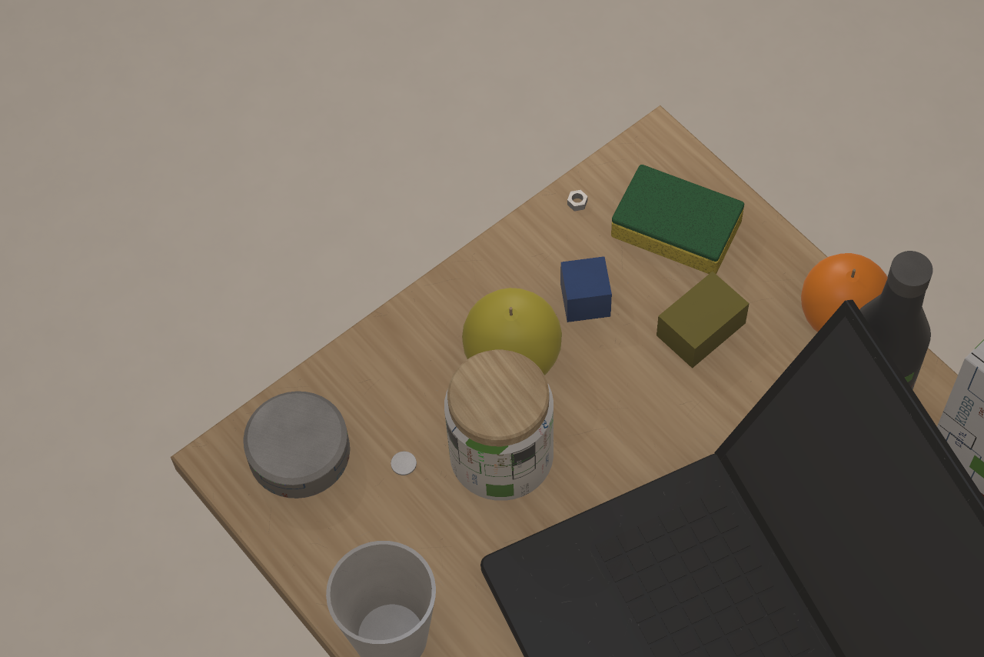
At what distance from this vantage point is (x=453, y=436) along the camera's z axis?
143.3 centimetres

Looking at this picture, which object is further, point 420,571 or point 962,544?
point 420,571

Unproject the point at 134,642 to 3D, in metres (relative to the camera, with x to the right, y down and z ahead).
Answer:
(-0.475, 0.416, 2.428)

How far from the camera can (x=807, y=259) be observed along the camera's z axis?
1.60 metres

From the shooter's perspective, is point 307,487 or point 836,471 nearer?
point 836,471

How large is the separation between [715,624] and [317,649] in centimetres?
108.5

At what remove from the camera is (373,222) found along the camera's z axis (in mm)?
2743

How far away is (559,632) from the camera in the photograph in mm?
1429

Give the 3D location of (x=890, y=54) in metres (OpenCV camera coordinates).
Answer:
(0.625, -0.429, 2.869)

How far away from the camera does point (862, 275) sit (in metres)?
1.51

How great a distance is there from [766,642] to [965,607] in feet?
0.58

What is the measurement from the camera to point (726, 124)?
9.228ft

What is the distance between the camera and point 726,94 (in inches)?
111.83

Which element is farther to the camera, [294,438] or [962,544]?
[294,438]

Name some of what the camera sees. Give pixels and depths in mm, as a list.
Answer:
- cup (383,599): 1445 mm
- block (586,289): 1551 mm

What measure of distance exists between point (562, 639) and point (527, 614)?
34 millimetres

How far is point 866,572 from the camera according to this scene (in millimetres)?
1377

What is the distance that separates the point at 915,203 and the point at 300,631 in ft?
3.63
